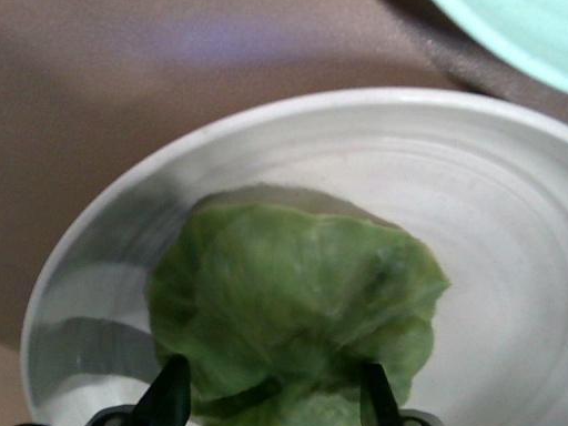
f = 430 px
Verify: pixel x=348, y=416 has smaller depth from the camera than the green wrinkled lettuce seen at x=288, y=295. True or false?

False.

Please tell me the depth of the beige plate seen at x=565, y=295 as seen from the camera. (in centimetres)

13.3 cm or so.

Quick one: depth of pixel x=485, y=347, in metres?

Roughly 0.148 m from the viewpoint.

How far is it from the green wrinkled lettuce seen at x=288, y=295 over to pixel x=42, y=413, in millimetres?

Straight line: 82 mm.

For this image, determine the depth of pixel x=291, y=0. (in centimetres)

It's about 9.9 cm away.

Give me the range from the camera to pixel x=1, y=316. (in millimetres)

I'd say 139 mm.

